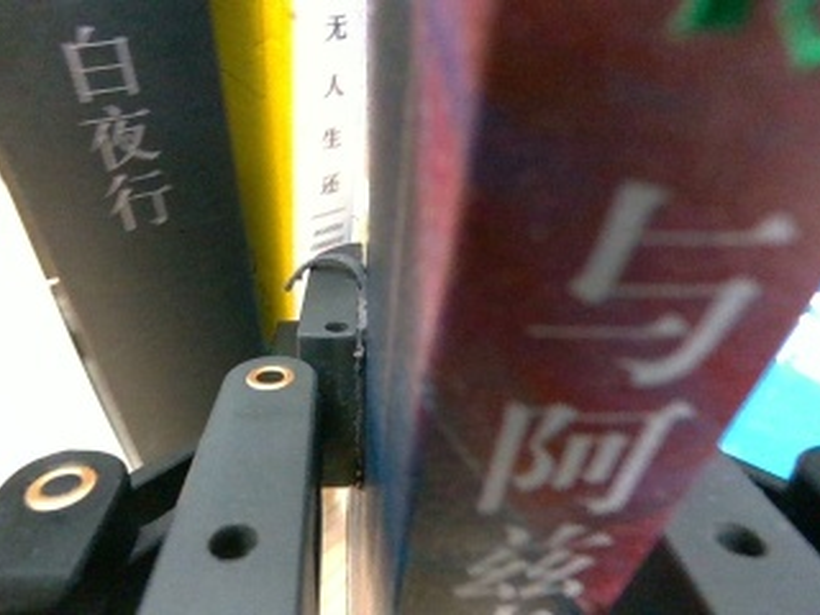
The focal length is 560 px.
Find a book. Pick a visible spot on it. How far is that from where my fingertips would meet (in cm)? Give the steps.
Where the fingertips would meet: at (424, 339), depth ~ 11.2 cm
Book: at (88, 73), depth ~ 8.5 cm
Forward = object depth - fingertip depth = 8.5 - 11.2 = -2.7 cm
Right of the fingertips ~ -5.4 cm
Down from the fingertips ~ -4.3 cm
Straight-line distance = sqrt(forward**2 + right**2 + down**2) = sqrt((-2.7)**2 + (-5.4)**2 + (-4.3)**2) = 7.4 cm
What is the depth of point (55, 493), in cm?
6.1
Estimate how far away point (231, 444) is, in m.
0.065
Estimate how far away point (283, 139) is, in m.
0.110
